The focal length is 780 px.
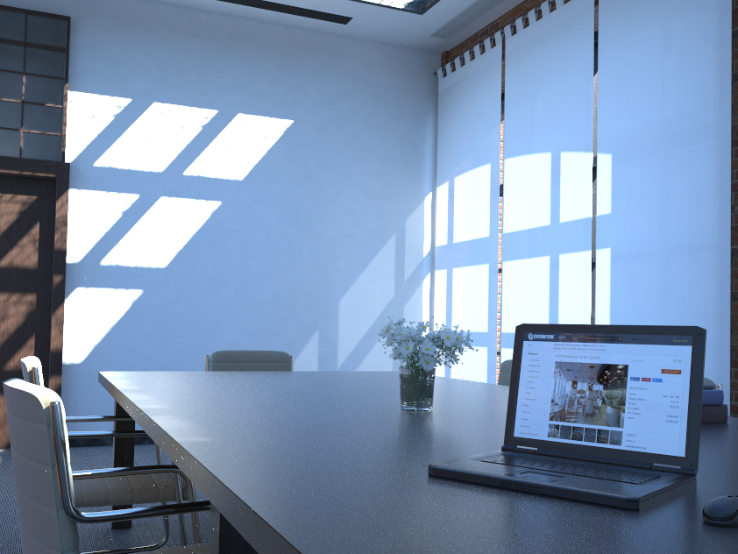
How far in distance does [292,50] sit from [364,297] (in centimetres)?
251

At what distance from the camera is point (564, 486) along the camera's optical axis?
1221 mm

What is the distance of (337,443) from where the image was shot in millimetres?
1754

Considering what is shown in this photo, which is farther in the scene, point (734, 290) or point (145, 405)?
point (734, 290)

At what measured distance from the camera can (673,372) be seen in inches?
55.5

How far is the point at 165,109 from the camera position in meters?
7.14

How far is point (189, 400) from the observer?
8.89 ft

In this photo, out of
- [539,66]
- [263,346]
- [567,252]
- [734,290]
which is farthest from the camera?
[263,346]

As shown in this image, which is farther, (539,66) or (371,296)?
(371,296)

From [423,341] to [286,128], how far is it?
547 cm

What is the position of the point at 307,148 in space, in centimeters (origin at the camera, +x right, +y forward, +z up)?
(-60, 764, 125)

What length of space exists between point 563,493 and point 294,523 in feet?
1.46

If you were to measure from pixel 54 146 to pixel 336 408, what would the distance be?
16.9 ft

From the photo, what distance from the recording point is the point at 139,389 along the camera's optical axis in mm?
3101

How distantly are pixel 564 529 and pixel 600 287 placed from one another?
15.7 feet

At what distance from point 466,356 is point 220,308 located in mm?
2349

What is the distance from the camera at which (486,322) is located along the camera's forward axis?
7009mm

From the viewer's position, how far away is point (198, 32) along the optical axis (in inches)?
287

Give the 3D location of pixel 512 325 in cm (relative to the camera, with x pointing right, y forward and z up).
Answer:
(123, 662, -42)

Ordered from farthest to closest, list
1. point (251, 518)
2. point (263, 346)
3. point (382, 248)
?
point (382, 248), point (263, 346), point (251, 518)

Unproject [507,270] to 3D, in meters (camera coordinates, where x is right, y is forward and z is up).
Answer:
(1.21, 6.73, 0.06)

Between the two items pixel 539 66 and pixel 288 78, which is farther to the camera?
pixel 288 78

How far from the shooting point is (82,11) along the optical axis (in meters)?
6.91
